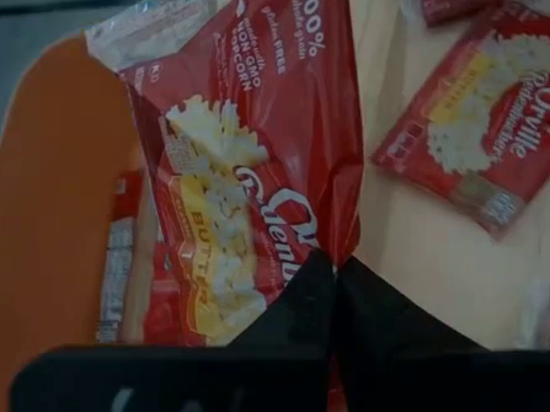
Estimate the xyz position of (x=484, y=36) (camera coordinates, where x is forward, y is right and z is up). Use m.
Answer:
(0.280, 0.153, 0.124)

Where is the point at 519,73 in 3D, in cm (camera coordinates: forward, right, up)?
(26.0, 16.8, 9.1)

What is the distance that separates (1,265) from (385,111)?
319 mm

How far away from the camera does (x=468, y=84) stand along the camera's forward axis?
27.2 centimetres

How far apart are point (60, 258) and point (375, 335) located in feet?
1.09

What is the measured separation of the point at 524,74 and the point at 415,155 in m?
0.09

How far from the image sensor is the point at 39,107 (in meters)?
0.33

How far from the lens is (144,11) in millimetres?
157

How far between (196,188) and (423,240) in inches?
8.13

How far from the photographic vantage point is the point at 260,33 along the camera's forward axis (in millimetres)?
124

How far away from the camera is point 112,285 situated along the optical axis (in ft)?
1.22

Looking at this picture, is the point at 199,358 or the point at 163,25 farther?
the point at 163,25

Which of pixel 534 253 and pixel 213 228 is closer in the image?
pixel 213 228

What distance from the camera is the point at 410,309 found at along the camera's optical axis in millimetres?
71

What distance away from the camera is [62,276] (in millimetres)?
336

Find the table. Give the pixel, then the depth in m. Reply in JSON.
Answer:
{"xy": [420, 250], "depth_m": 0.287}

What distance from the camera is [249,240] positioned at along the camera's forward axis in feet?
0.41

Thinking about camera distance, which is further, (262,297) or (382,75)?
(382,75)
